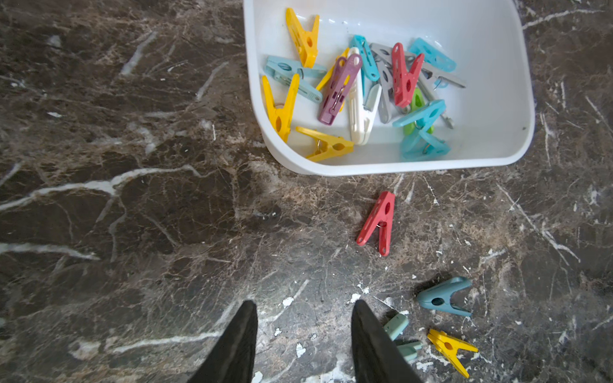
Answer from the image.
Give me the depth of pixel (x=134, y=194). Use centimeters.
15.7 cm
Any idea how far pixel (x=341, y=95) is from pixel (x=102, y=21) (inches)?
7.4 in
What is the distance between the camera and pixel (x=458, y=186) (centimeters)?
24.8 cm
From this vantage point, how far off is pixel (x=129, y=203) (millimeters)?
156 mm
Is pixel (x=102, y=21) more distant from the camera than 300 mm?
No
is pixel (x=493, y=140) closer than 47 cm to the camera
Yes
